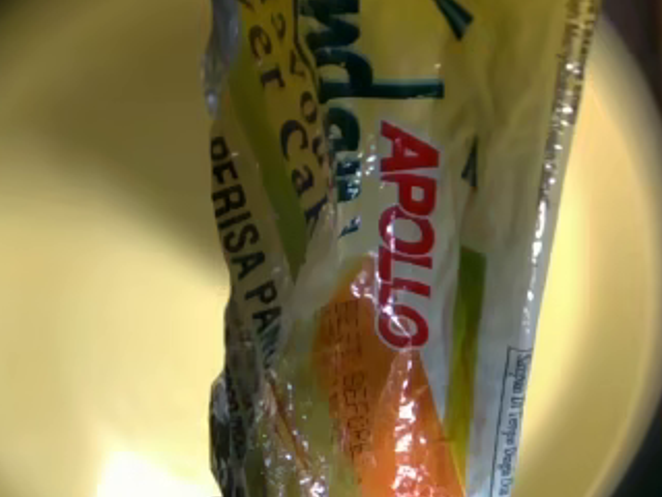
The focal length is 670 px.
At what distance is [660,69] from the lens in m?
0.217

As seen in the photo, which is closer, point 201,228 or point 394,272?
point 394,272

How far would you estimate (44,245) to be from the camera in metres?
0.161

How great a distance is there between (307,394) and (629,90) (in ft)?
0.531

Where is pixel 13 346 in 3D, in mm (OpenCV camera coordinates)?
(-81, 25, 161)

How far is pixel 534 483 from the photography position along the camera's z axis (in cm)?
21.2

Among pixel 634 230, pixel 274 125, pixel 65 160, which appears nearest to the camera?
pixel 274 125

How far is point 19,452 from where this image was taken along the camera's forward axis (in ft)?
0.537

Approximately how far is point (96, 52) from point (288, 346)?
0.104 m

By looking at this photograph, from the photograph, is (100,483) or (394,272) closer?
(394,272)

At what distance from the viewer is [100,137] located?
164mm

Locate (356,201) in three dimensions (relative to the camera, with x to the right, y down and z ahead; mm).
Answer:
(3, -6, 96)

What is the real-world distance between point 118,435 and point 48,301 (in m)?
0.042

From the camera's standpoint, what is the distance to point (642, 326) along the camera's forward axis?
20.9 cm

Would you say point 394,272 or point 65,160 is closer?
point 394,272

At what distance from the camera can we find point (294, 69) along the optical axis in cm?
9.1

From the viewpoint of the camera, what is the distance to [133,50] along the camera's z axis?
16.5 cm

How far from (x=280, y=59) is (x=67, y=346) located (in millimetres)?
109

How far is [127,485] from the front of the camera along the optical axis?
17.6 cm

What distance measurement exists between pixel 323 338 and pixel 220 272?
3.39 inches

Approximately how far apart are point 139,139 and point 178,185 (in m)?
0.015

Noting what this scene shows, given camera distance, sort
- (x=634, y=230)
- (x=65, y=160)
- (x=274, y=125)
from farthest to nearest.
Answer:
(x=634, y=230) → (x=65, y=160) → (x=274, y=125)

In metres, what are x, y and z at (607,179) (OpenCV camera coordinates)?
(0.079, -0.020, 0.209)
